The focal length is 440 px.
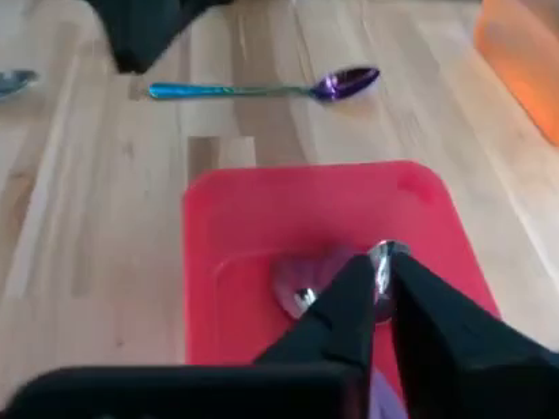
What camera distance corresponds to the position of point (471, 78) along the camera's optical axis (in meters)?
0.39

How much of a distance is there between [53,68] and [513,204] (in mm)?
354

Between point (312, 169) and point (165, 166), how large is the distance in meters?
0.12

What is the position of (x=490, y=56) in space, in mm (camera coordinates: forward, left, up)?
(398, -203, 148)

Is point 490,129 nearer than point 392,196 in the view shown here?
No

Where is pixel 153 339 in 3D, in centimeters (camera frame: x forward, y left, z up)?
(23.0, 6.1, -6.4)

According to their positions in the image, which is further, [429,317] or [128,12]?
[128,12]

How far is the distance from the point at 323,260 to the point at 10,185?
190 mm

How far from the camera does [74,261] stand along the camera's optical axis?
25.4cm

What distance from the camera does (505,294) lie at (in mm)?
254

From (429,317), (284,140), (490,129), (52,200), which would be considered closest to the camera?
(429,317)

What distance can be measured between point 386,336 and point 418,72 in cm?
25.5

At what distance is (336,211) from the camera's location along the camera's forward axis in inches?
9.70

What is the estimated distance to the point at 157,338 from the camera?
23.1 centimetres

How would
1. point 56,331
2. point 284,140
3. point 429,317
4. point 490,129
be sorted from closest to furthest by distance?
point 429,317, point 56,331, point 284,140, point 490,129

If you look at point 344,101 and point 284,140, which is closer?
point 284,140

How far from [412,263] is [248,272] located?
168 millimetres

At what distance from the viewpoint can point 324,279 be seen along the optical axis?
0.814 ft

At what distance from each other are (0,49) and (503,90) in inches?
16.33

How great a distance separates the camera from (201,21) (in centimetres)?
40.7

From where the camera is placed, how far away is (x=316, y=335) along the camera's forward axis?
65mm

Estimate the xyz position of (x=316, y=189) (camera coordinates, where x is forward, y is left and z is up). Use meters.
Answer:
(0.232, -0.020, 0.010)

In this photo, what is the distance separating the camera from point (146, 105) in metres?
0.33
